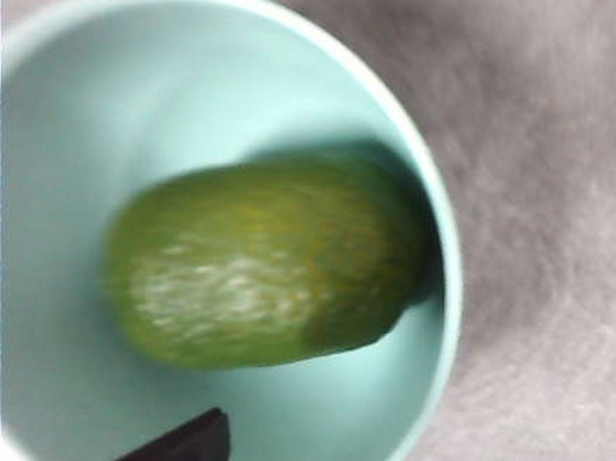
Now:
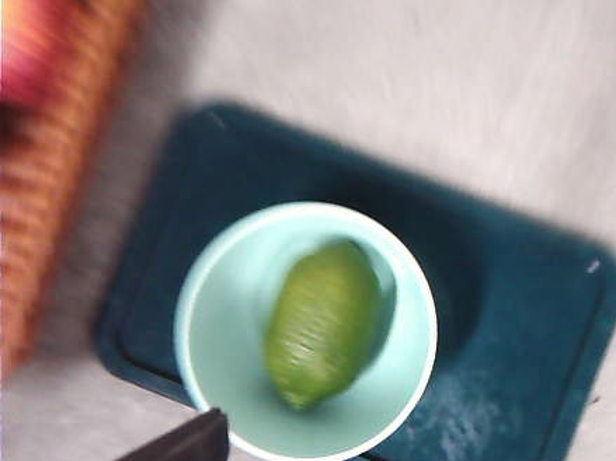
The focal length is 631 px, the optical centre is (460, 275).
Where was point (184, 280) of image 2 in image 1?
out of view
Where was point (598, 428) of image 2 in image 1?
out of view
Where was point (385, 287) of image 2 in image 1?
out of view
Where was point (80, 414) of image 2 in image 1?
out of view
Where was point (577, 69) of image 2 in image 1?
out of view
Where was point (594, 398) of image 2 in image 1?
out of view
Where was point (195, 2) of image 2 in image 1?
out of view
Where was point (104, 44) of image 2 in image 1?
out of view
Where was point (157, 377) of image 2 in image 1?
out of view
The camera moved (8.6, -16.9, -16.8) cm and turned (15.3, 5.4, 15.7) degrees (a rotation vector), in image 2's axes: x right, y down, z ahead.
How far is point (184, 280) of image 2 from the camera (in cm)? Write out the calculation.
In image 1: out of view, so can't triangulate
Depth by eye ≈ 35.0 cm
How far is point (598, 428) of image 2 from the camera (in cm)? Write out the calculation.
In image 1: out of view, so can't triangulate
Depth by eye ≈ 34.5 cm
